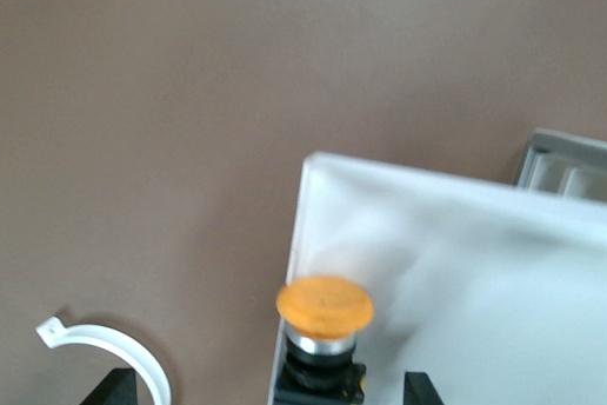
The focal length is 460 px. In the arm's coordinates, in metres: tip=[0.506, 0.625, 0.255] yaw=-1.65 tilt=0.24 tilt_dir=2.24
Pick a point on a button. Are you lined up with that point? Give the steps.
Button: pixel (325, 310)
Going straight down, the gripper lands at: (286, 349)
Error right in the image ≈ 0.015 m
Error up in the image ≈ 0.017 m
Image right, in the arm's axes = (cos(yaw), sin(yaw)) = (cos(-1.65), sin(-1.65)) = (-0.079, -0.997)
Image up, in the arm's axes = (-sin(yaw), cos(yaw)) = (0.997, -0.079)
Move = error right * image right + error up * image up = 0.015 * (-0.079, -0.997) + 0.017 * (0.997, -0.079) = (0.016, -0.016) m
Goal = tip + move = (0.506, 0.625) + (0.016, -0.016) = (0.522, 0.609) m
Length of the move = sqrt(0.016^2 + (-0.016)^2) = 0.023 m
Lined up (within 0.02 m)? 0.023 >= 0.02, so no
